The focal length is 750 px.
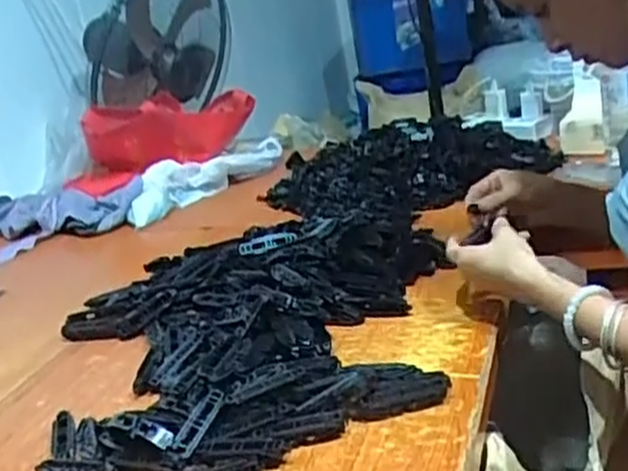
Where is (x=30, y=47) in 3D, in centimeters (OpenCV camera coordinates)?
(-58.9, -38.9, 156.4)

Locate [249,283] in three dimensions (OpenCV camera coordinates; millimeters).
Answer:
(-73, 54, 855)

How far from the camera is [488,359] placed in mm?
682

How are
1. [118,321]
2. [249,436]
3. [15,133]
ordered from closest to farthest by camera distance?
1. [249,436]
2. [118,321]
3. [15,133]

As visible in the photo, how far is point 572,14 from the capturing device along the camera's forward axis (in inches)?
23.65

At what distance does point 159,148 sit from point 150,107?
8.3cm

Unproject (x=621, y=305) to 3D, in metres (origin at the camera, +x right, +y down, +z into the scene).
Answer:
(0.251, 0.057, 0.613)

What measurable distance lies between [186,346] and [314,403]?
20.1 centimetres

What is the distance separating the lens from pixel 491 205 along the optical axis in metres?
0.789

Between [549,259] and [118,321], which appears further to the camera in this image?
[549,259]

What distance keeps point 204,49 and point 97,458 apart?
117.4 centimetres

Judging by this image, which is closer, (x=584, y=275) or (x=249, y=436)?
(x=249, y=436)

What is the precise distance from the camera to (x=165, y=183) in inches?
52.86

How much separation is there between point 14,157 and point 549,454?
1096 millimetres

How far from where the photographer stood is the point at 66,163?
1.489m

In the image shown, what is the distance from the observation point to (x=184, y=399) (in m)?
0.683

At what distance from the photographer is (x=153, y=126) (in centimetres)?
138.3

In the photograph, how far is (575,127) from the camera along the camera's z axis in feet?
3.943

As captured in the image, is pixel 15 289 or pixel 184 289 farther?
pixel 15 289

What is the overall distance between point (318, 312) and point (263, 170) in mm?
756

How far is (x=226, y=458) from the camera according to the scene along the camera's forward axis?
1.939 ft

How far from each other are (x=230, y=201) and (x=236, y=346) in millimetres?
658

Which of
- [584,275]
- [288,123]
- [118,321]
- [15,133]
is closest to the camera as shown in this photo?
[118,321]
